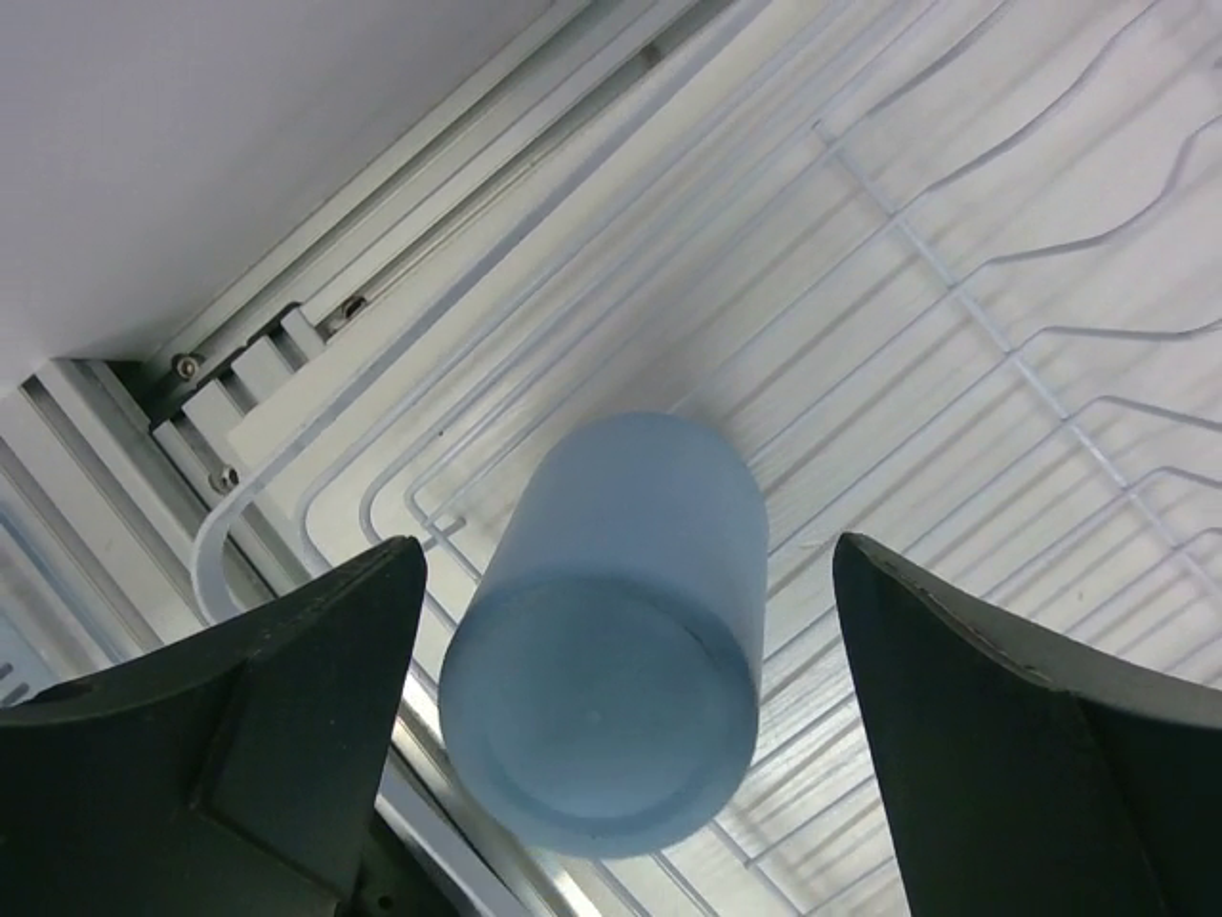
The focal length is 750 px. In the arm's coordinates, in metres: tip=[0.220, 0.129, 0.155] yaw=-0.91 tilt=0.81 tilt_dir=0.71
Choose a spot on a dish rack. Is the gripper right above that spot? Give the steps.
Dish rack: at (898, 243)
Going straight down, the gripper lands at: (625, 555)
Offset right in the picture ≈ 0.089 m
Offset up in the picture ≈ 0.089 m
Picture right, in the arm's axes = (cos(yaw), sin(yaw)) = (cos(-0.91), sin(-0.91)) = (0.614, -0.790)
Picture up, in the arm's axes = (-sin(yaw), cos(yaw)) = (0.790, 0.614)
Move = offset right · picture right + offset up · picture up = 0.089 · (0.614, -0.790) + 0.089 · (0.790, 0.614) = (0.125, -0.016) m
Goal = tip + move = (0.220, 0.129) + (0.125, -0.016) = (0.345, 0.113) m
Length of the move = √(0.125² + (-0.016)²) = 0.126 m
Lined up (within 0.02 m)? 0.126 ≥ 0.02, so no
